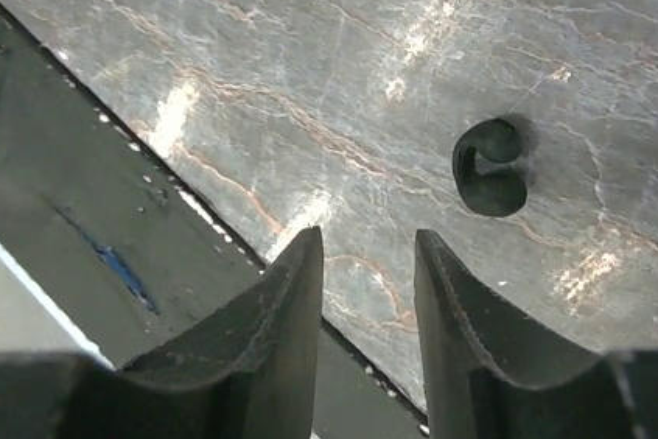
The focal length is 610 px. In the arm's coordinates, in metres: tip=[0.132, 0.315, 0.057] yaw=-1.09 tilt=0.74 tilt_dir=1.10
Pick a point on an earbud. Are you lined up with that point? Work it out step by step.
Earbud: at (495, 195)
Spot straight below the gripper: (440, 188)
Error right in the picture ≈ 0.019 m
Error up in the picture ≈ 0.004 m
Picture right, in the arm's axes = (cos(yaw), sin(yaw)) = (cos(-1.09), sin(-1.09)) = (0.462, -0.887)
Picture up, in the arm's axes = (-sin(yaw), cos(yaw)) = (0.887, 0.462)
Move = error right * picture right + error up * picture up = 0.019 * (0.462, -0.887) + 0.004 * (0.887, 0.462) = (0.012, -0.015) m
Target = tip + move = (0.132, 0.315) + (0.012, -0.015) = (0.144, 0.300) m
Length of the move = sqrt(0.012^2 + (-0.015)^2) = 0.019 m
Lined up (within 0.02 m)? 0.019 < 0.02, so yes
